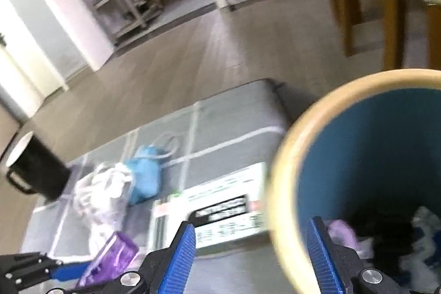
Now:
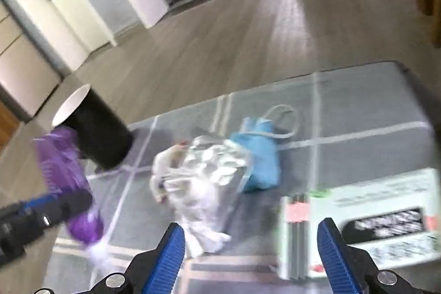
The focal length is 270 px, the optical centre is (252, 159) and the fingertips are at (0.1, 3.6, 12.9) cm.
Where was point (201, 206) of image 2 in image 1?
[100, 213]
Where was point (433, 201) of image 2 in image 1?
[259, 188]
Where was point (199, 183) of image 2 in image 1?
[98, 196]
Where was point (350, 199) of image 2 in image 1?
[196, 195]
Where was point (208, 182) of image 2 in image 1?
[105, 196]
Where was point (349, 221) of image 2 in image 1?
[192, 211]
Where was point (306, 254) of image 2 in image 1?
[163, 239]
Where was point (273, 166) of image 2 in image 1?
[153, 180]
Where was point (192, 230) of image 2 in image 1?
[99, 232]
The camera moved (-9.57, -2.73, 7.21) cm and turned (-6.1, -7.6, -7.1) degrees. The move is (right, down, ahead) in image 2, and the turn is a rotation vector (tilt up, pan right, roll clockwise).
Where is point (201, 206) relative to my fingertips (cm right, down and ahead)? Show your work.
Same point in image 1: (100, 213)
Lens distortion: too large to triangulate
Depth ≈ 21.4 cm
Right of the camera ≈ -4.2 cm
Down from the camera ≈ 3.8 cm
Offset = (right, down, depth) - fingertips = (-4.2, 3.8, 21.4) - (0.1, 3.6, 12.9) = (-4.3, 0.2, 8.5) cm
Between the fingers? no
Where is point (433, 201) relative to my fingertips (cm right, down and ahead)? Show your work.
Same point in image 1: (259, 188)
Lens distortion: too large to triangulate
Depth ≈ 16.0 cm
Right of the camera ≈ 12.9 cm
Down from the camera ≈ 3.0 cm
Offset = (right, down, depth) - fingertips = (12.9, 3.0, 16.0) - (0.1, 3.6, 12.9) = (12.8, -0.6, 3.1) cm
Between the fingers? no
